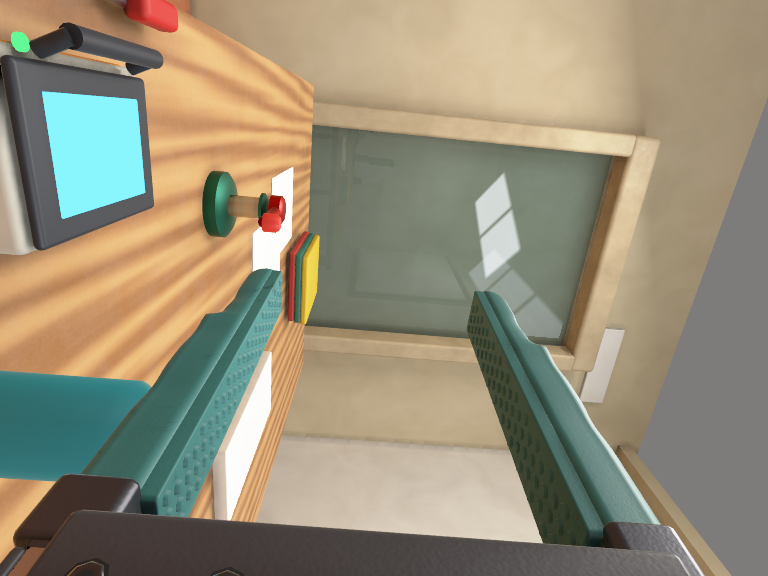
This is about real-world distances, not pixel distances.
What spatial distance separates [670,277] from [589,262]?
0.616 meters

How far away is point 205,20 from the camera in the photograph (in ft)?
7.958

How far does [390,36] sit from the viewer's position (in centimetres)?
246.7

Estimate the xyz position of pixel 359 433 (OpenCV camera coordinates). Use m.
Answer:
(-0.186, 1.102, 3.396)

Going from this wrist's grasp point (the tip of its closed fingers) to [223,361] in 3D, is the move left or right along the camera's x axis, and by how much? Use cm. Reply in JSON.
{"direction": "left", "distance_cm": 3.6}

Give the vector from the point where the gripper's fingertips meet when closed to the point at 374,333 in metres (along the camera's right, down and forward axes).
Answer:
(-0.061, 0.301, 2.843)

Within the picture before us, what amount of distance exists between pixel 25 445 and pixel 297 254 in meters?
1.279

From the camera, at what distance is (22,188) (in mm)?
267

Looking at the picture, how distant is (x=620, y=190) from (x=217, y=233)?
2535 millimetres

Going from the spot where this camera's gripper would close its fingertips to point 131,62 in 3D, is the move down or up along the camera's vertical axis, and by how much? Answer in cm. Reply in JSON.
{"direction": "up", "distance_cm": 16.4}

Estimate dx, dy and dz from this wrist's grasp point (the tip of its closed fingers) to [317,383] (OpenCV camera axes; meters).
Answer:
(-0.477, 0.684, 3.068)

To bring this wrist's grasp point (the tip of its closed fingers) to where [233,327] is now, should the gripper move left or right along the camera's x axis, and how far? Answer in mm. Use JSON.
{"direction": "left", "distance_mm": 38}

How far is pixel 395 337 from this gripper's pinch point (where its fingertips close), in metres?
2.837

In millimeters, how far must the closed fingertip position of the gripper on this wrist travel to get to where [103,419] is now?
181

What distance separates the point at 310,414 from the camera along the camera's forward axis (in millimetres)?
3329

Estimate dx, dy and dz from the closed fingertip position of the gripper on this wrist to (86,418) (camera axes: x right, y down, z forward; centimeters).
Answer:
(-15.9, 6.6, 7.6)

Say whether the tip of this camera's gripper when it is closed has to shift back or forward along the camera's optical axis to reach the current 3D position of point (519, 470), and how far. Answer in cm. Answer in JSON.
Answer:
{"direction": "back", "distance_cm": 6.3}

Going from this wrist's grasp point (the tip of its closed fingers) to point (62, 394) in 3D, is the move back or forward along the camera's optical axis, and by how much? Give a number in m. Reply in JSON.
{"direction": "forward", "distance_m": 0.083}

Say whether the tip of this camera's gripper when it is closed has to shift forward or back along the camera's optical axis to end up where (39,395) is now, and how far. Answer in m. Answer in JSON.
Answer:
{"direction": "forward", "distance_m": 0.081}

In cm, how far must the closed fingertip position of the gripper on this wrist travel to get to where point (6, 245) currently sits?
24.8
